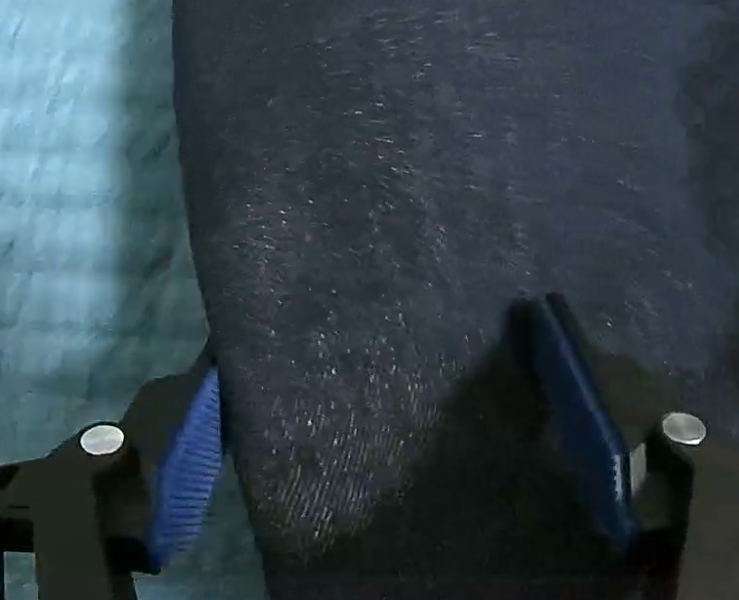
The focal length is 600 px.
Which is farther out, pixel (126, 214) or pixel (592, 255)? -> pixel (126, 214)
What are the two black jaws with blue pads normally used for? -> Gripping and picking up objects
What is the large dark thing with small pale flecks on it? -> It is a piece of dark fabric, likely part of a garment.
What depth would a depth sensor at the camera report for the dark denim garment at (488, 84)? -> 0.143 meters
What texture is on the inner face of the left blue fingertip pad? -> Fine parallel ridges
How far apart, point to point, are pixel (126, 214) and the dark denim garment at (488, 84)? -> 0.117 meters
What distance is pixel (338, 460) from the camera at? -> 0.112 meters
